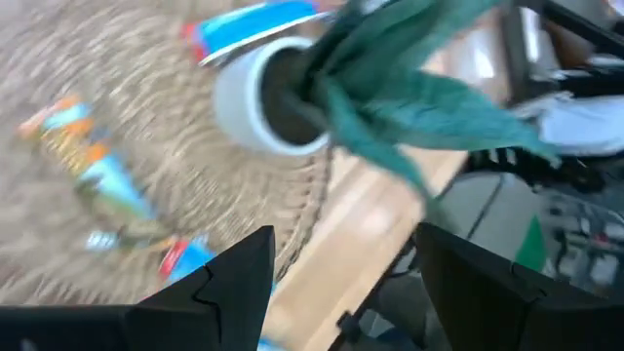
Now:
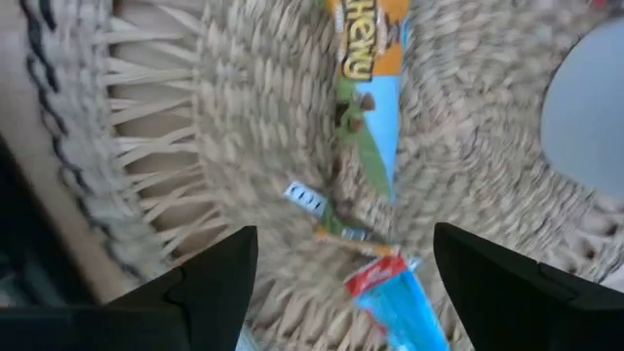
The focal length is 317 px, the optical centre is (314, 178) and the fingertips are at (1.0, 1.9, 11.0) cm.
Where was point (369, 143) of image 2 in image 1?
[111, 196]
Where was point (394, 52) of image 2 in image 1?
[96, 146]
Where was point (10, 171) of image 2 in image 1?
out of view
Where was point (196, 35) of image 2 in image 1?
out of view
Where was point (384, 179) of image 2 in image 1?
[135, 208]
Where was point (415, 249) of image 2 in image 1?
[199, 230]
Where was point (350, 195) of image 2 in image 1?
[121, 225]
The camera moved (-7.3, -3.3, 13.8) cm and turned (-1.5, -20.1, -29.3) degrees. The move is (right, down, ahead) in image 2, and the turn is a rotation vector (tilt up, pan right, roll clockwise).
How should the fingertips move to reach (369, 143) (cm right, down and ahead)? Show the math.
Same point in image 1: (111, 196)
Lens distortion: small
With the camera's turn undone = (111, 196) rotated by (1.5, 20.1, 29.3) degrees = (255, 124)
Disparity in x = 255 - 369 = -114 px
Pixels from centre = 255 - 314 = -59 px
Depth = (focal length * move right - pixels from centre * move ahead) / disparity = (317 * (-7.3) - (-59) * 13.8) / (-114) = (-2314.1 - (-814.2)) / (-114) = -1499.9 / (-114) = 13.2 cm
Right of the camera = (x - centre x) * depth / focal length = (369 - 314) * 13.2 / 317 = 2.3 cm
Down from the camera = (y - centre y) * depth / focal length = (143 - 178) * 13.2 / 317 = -1.5 cm
Offset = (right, down, depth) - fingertips = (2.3, -1.5, 13.2) - (1.0, 1.9, 11.0) = (1.3, -3.4, 2.2) cm
Between the fingers? no
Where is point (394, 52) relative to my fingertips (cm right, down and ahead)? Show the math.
Same point in image 1: (96, 146)
Lens distortion: small
With the camera's turn undone = (96, 146) rotated by (1.5, 20.1, 29.3) degrees = (265, 79)
Disparity in x = 265 - 394 = -129 px
Pixels from centre = 265 - 314 = -49 px
Depth = (focal length * move right - pixels from centre * move ahead) / disparity = (317 * (-7.3) - (-49) * 13.8) / (-129) = (-2314.1 - (-676.2)) / (-129) = -1637.9 / (-129) = 12.7 cm
Right of the camera = (x - centre x) * depth / focal length = (394 - 314) * 12.7 / 317 = 3.2 cm
Down from the camera = (y - centre y) * depth / focal length = (52 - 178) * 12.7 / 317 = -5.0 cm
Offset = (right, down, depth) - fingertips = (3.2, -5.0, 12.7) - (1.0, 1.9, 11.0) = (2.2, -6.9, 1.7) cm
Between the fingers? no
